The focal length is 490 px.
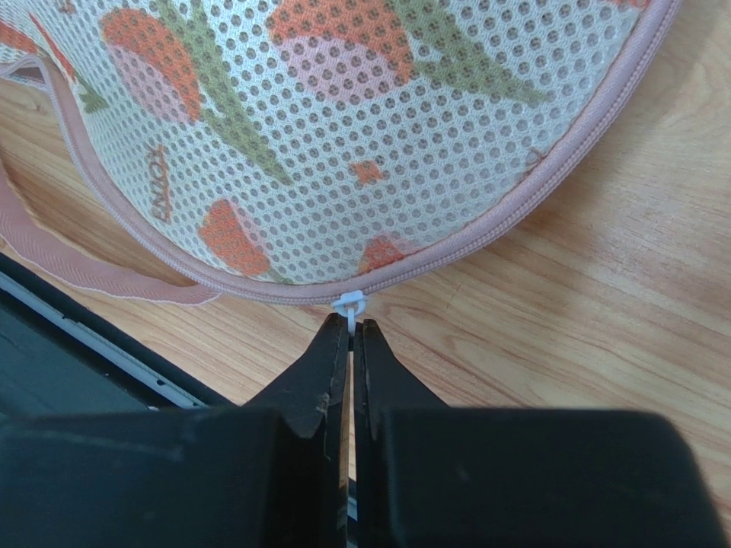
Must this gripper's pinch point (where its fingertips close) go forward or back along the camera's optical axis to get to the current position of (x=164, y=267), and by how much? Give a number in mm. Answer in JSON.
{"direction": "forward", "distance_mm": 59}

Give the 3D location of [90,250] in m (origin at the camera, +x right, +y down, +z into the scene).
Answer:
(-0.127, -0.011, 0.223)

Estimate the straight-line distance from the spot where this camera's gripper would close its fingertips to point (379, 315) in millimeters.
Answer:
28

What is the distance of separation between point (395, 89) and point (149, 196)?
2.88 inches

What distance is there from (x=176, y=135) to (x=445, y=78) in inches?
2.55

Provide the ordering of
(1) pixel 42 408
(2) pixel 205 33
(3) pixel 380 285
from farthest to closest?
(1) pixel 42 408
(3) pixel 380 285
(2) pixel 205 33

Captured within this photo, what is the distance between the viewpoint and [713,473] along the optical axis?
5.82 inches

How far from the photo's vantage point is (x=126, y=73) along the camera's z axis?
0.12 meters

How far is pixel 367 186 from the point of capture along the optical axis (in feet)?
0.36

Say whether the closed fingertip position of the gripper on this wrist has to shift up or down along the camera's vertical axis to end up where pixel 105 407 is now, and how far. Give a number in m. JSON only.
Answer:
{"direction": "down", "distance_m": 0.050}

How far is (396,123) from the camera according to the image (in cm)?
10.2

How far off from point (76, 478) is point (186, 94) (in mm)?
98

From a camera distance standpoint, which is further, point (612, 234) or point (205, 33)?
point (612, 234)

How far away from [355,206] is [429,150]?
2.1cm

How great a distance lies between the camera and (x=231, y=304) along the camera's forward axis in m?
0.20

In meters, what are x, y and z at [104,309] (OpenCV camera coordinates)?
(-0.123, 0.017, 0.228)

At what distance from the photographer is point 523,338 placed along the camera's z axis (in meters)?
0.16

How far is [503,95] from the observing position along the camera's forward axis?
0.10 meters

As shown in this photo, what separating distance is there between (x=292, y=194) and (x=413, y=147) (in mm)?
30

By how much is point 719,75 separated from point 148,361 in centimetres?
23.7

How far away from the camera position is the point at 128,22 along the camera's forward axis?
107 millimetres

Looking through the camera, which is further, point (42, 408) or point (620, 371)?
point (42, 408)

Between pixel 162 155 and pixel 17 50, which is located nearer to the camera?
pixel 162 155

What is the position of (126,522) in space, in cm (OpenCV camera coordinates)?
(-1.5, 1.5, 3.0)

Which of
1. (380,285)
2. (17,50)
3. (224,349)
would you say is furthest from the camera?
(224,349)

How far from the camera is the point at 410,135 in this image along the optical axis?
103 mm

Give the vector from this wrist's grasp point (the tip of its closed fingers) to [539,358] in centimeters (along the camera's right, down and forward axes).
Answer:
(5.9, 1.0, 0.9)
